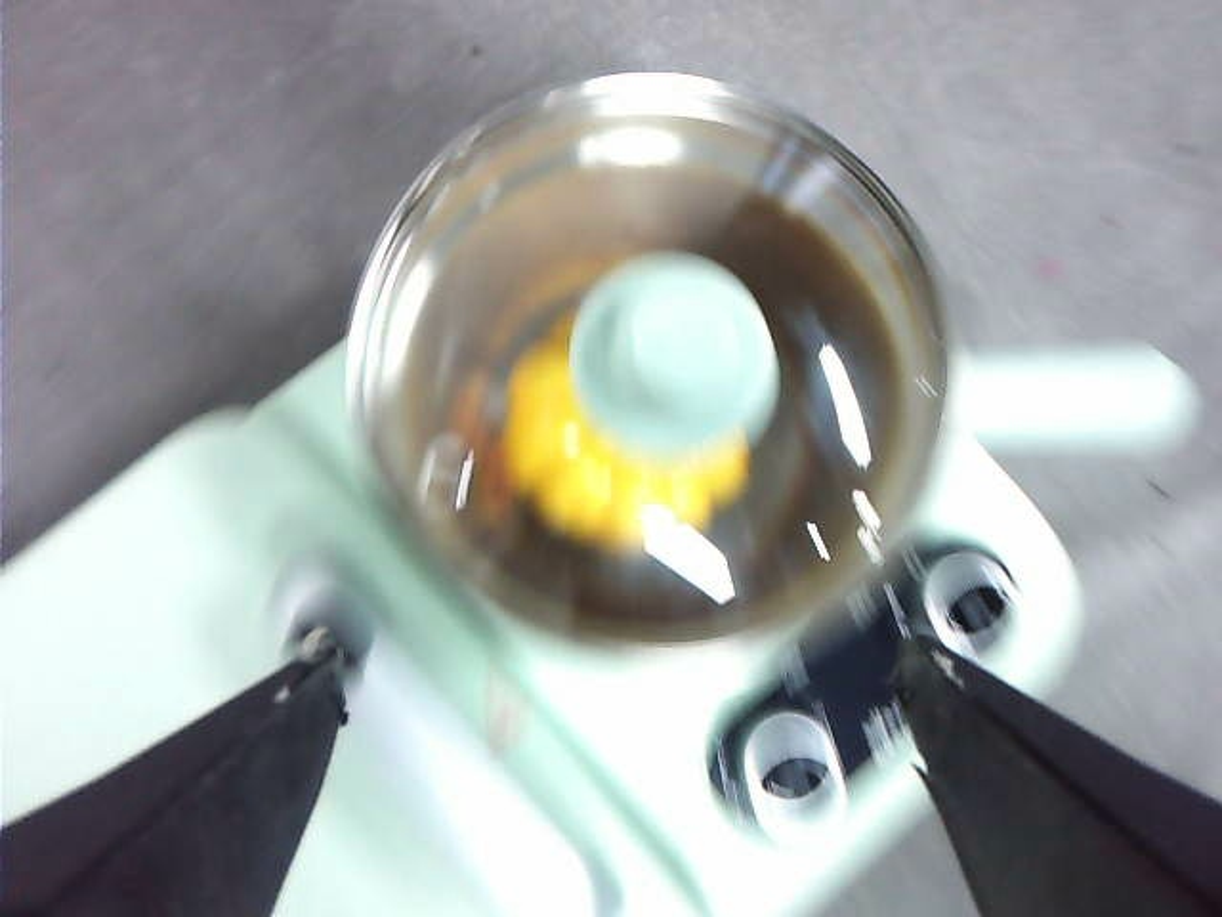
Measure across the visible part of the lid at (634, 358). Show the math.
Real size ≈ 15.3 cm
Endpoints: (352, 358), (944, 358)
Apparent size = 944 - 352 = 592 px
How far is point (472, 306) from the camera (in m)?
0.230
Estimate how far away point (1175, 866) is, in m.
0.069
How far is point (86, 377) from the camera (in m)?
0.361
